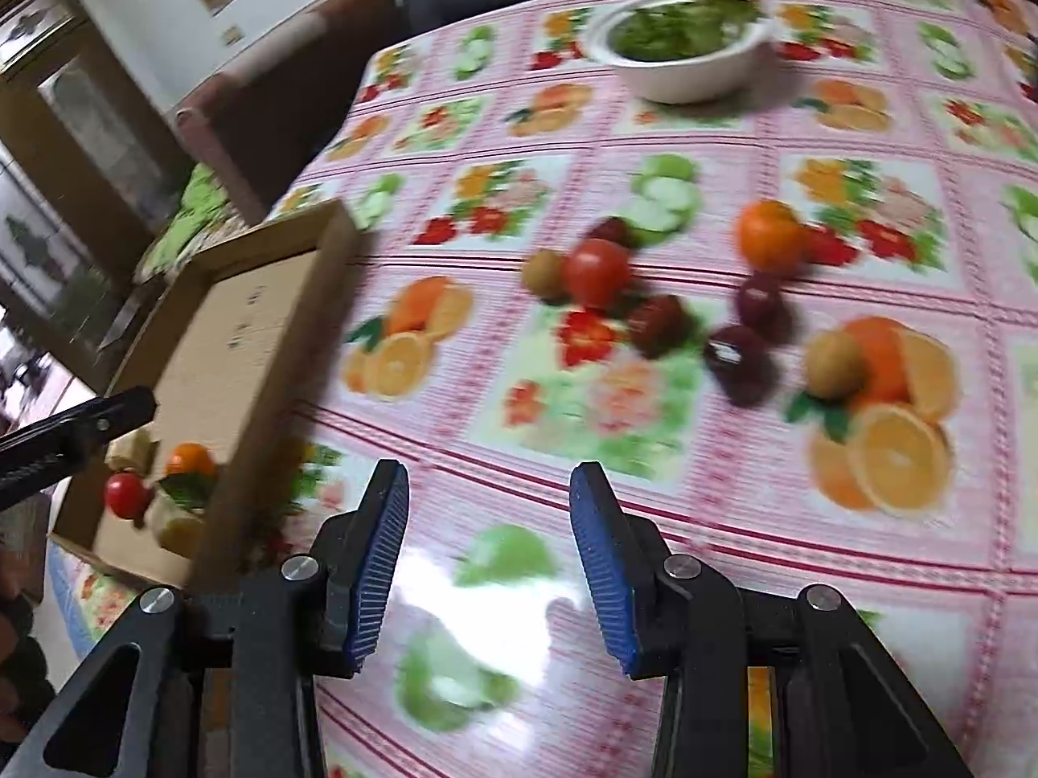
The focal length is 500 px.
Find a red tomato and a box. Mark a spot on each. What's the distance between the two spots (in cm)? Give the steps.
Red tomato: pixel (597, 267), depth ~ 21.8 cm
Box: pixel (227, 346), depth ~ 34.9 cm
Gap in the image plane ~ 25.4 cm
Depth gap = 34.9 - 21.8 = 13.1 cm
Distance = sqrt(gap in the image plane**2 + depth gap**2) = sqrt(25.4**2 + 13.1**2) = 28.6 cm
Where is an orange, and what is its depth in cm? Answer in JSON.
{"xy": [772, 237], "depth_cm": 18.7}
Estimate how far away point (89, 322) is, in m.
2.353
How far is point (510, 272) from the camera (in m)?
0.280
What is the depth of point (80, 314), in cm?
228.8
